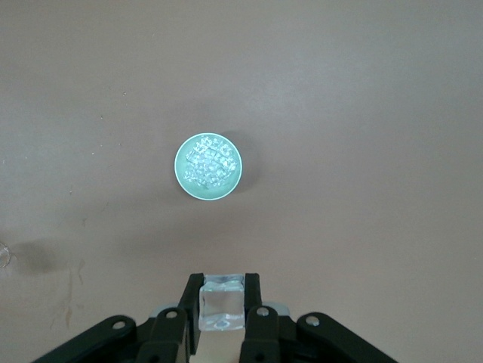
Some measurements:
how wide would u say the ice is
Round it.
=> 10 cm
